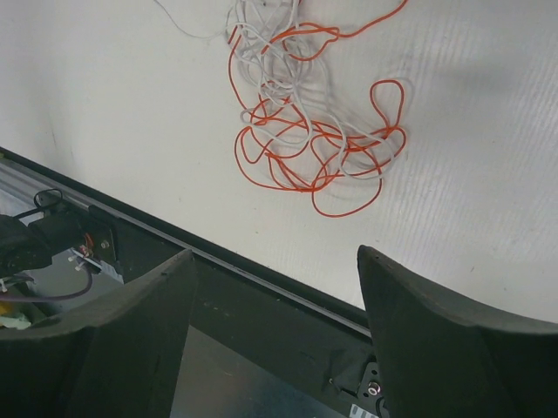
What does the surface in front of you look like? It is a flat, plain white or light grey surface with a dark edge.
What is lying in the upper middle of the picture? A tangle of red and white cords
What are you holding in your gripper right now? Nothing; the gripper is open and empty.
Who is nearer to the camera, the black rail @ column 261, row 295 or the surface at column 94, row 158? black rail @ column 261, row 295
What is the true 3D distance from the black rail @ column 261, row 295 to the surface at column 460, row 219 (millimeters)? 240
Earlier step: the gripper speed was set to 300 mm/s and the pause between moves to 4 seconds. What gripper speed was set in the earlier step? 300 mm/s
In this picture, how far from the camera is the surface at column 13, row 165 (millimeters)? 634
